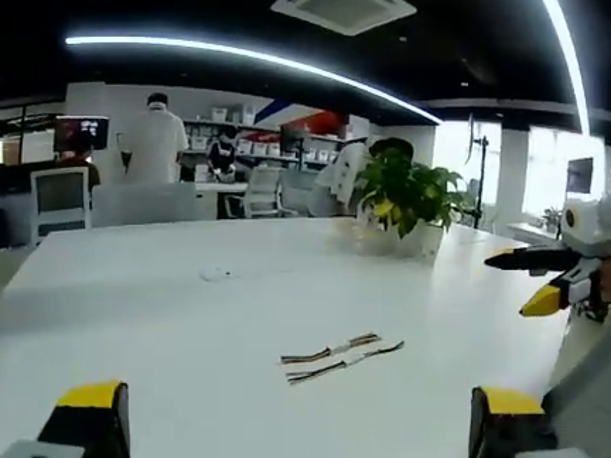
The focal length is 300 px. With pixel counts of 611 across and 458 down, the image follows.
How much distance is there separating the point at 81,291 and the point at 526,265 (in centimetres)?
72.3

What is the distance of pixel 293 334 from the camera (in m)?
0.412

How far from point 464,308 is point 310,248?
0.493 m

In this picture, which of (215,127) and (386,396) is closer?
(386,396)

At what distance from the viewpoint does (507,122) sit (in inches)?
166.76

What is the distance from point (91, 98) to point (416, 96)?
18.839ft

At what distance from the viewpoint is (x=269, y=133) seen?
5.664m

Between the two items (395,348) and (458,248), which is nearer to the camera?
(395,348)

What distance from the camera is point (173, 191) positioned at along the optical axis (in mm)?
1141

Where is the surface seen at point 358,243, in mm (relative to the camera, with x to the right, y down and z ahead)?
(181, 50, 1013)

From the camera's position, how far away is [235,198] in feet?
11.179

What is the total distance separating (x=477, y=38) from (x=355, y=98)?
323.9 centimetres

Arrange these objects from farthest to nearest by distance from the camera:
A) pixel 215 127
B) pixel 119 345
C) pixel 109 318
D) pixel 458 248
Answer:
pixel 215 127, pixel 458 248, pixel 109 318, pixel 119 345

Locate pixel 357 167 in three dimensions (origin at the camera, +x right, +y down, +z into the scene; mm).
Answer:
(296, -357, 1691)

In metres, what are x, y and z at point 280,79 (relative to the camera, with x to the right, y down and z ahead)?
(-0.455, -2.763, 5.048)

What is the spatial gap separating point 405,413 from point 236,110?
609.1cm

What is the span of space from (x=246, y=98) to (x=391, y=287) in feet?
19.243

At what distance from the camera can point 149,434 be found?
0.194m

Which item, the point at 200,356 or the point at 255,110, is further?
the point at 255,110

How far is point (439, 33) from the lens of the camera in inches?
106.59

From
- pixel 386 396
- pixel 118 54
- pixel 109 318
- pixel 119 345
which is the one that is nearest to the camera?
pixel 386 396

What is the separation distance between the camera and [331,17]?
2478 millimetres

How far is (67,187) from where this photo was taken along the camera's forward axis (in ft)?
4.853
